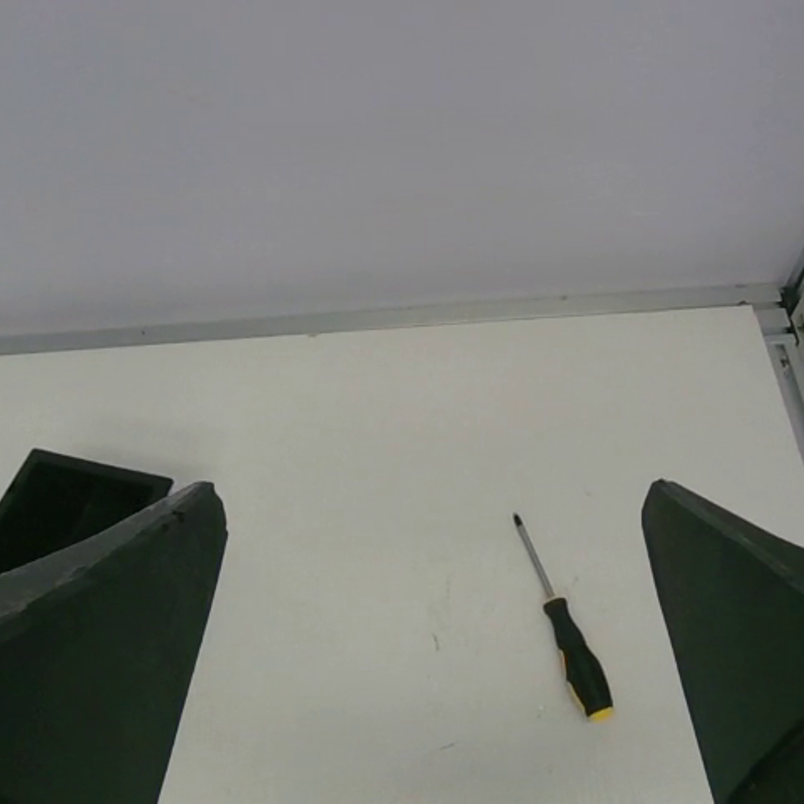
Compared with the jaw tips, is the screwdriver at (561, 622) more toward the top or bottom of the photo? Bottom.
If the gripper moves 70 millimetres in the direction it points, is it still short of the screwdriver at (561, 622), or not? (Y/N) Y.
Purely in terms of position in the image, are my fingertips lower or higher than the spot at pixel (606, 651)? Higher.
